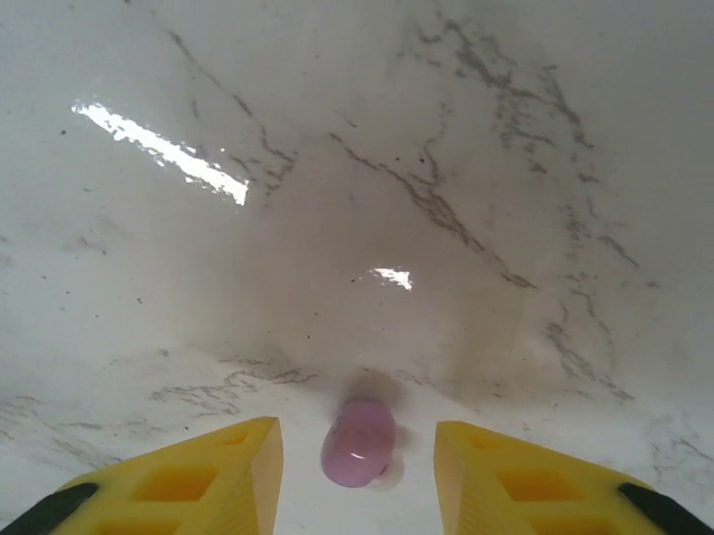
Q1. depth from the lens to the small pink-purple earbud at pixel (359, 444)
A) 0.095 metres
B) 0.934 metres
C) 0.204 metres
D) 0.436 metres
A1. A

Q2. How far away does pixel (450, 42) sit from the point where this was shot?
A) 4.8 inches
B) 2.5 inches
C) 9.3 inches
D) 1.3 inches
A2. B

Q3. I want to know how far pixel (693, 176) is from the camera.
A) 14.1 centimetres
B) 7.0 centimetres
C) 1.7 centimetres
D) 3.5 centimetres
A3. B

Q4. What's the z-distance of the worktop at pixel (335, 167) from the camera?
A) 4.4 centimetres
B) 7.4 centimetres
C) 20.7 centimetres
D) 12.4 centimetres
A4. B

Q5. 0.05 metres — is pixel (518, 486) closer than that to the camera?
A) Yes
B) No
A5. B

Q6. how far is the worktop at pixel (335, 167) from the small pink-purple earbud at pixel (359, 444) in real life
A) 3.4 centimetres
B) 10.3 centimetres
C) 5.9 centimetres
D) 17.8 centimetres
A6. C

